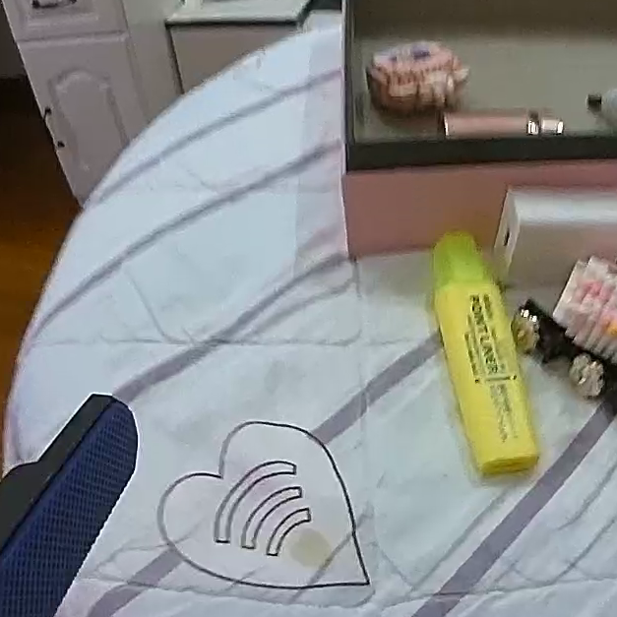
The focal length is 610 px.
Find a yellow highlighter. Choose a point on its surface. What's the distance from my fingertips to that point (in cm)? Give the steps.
Where the fingertips would meet: pixel (380, 382), depth: about 13.1 cm
Yellow highlighter: pixel (484, 352), depth: about 20.9 cm
Forward = object depth - fingertip depth = 20.9 - 13.1 = 7.8 cm
Right of the fingertips: about 3.7 cm
Down from the fingertips: about 1.1 cm
Straight-line distance = sqrt(forward^2 + right^2 + down^2) = sqrt(7.8^2 + 3.7^2 + 1.1^2) = 8.7 cm
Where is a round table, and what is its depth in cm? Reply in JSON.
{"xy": [297, 611], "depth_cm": 15.0}
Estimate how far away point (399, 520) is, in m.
0.17
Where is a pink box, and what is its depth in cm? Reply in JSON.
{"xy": [590, 178], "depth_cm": 24.1}
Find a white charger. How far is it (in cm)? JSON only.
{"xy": [565, 224], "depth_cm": 23.0}
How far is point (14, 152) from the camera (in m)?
1.58
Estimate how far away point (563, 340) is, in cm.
21.6
